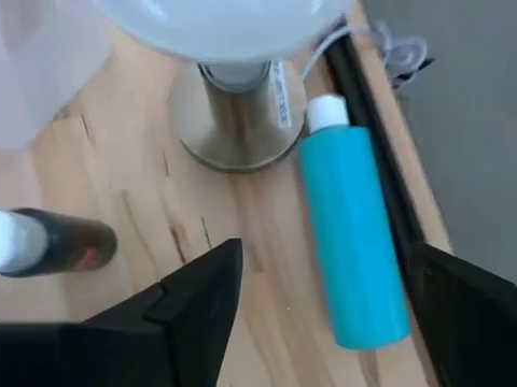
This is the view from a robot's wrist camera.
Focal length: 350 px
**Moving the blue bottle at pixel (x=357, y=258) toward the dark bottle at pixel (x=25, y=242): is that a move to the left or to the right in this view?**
Left

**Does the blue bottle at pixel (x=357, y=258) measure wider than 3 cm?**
Yes

